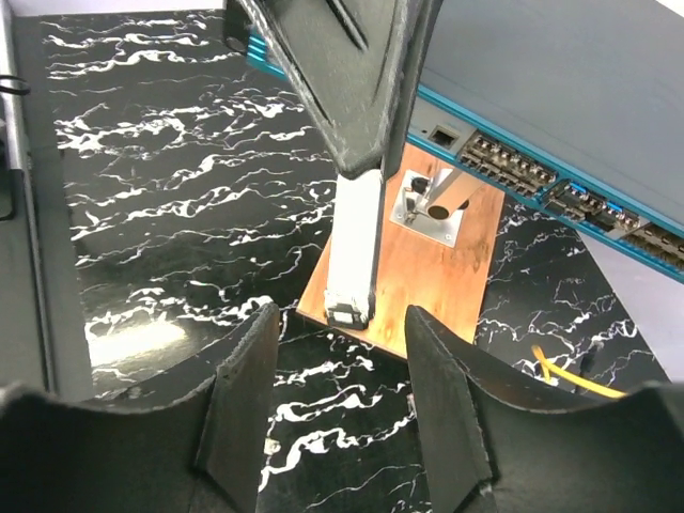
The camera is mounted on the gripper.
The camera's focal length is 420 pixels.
Query: If both were identical tools, which would look larger to this wrist camera, the switch near (556, 75) or the plug near (353, 251)?
Result: the plug
Query: In a mirror-image copy of this picture, where would the switch near (556, 75) be relative to the post near (433, 204): left or right?
Result: left
Query: For the post near (433, 204) to switch to the other side of the gripper, must it move right or left in the camera's view?
Result: left
Query: If the plug near (353, 251) slides right in the image, does the sideways gap between it and the switch near (556, 75) get smaller?
Result: yes
